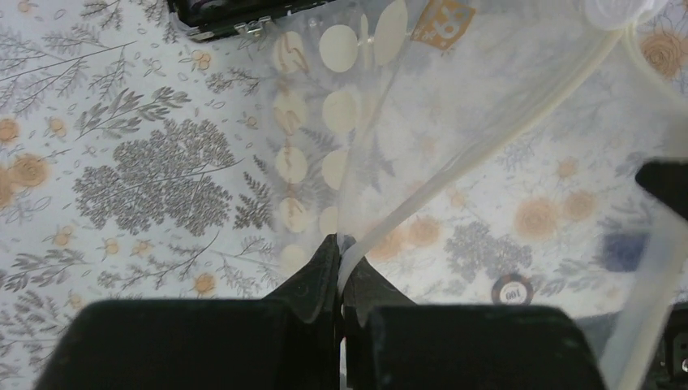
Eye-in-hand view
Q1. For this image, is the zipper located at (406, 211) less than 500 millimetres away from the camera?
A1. Yes.

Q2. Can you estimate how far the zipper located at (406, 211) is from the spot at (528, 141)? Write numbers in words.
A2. One hundred twenty-seven millimetres.

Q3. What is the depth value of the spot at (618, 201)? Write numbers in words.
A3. Three hundred twenty-three millimetres.

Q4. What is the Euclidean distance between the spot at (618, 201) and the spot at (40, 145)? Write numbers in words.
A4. Five hundred thirty-four millimetres.

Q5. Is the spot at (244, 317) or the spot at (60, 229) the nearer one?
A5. The spot at (244, 317).

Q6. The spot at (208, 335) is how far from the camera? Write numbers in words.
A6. Thirty-two millimetres.

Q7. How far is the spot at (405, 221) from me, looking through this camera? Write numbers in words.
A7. Three hundred twenty-five millimetres.

